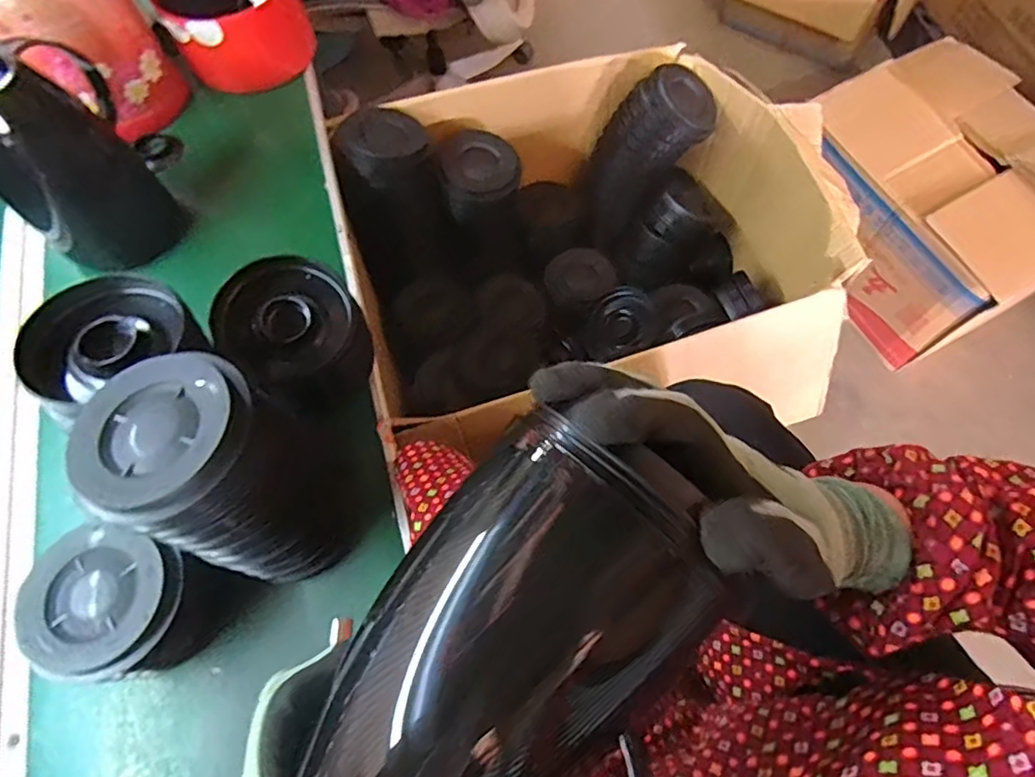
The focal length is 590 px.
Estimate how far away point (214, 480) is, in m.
0.424
